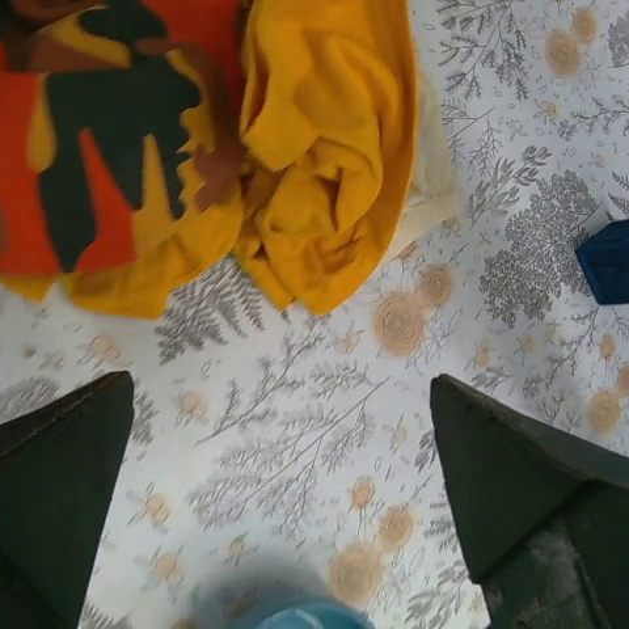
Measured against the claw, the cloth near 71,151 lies left.
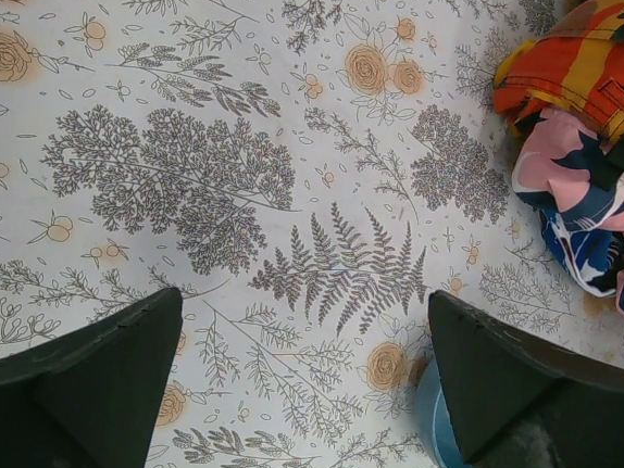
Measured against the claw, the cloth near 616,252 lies right.
